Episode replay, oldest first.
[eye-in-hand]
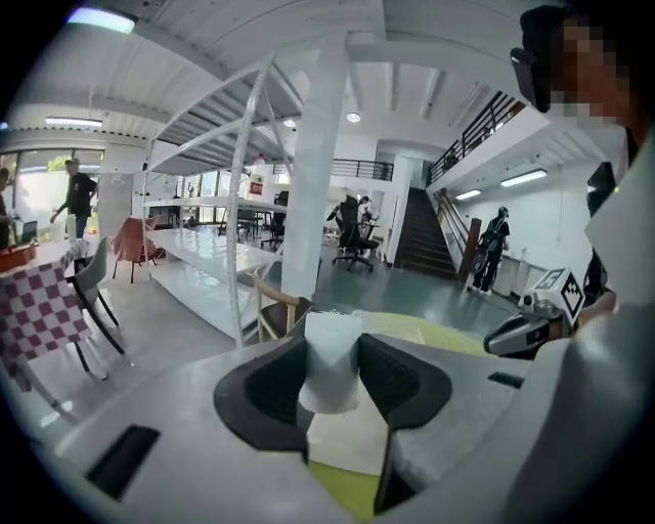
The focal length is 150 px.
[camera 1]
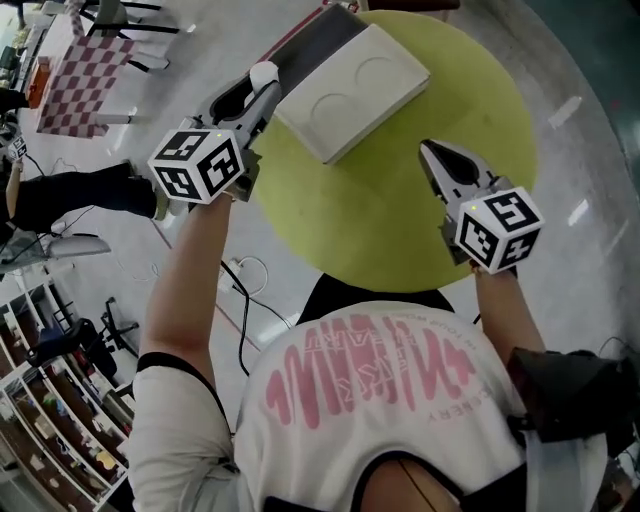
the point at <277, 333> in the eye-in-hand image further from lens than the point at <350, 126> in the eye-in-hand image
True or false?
False
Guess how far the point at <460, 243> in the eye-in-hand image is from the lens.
2.91 m
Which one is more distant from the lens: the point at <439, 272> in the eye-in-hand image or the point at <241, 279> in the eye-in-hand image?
The point at <439, 272> in the eye-in-hand image
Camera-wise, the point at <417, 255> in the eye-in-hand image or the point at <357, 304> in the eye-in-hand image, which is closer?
The point at <357, 304> in the eye-in-hand image
